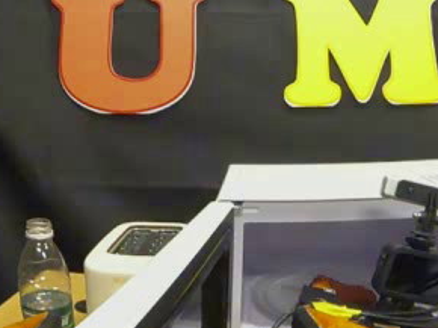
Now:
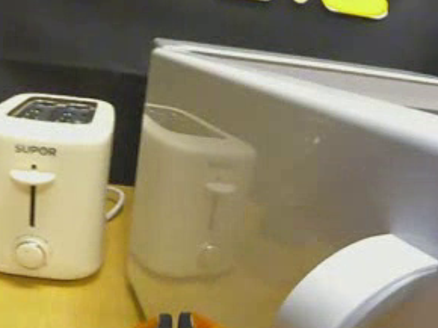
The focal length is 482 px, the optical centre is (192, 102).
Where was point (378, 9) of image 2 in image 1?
out of view
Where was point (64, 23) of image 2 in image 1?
[156, 150]
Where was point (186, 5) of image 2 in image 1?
[261, 121]
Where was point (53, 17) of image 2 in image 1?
[146, 146]
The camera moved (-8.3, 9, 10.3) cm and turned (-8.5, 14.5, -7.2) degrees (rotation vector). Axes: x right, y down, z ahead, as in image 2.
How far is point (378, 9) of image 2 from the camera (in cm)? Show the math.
In image 1: out of view, so can't triangulate
Estimated depth ≈ 86.8 cm
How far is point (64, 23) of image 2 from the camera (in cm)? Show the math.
In image 1: (156, 150)
Lens distortion: too large to triangulate
Estimated depth ≈ 75.2 cm
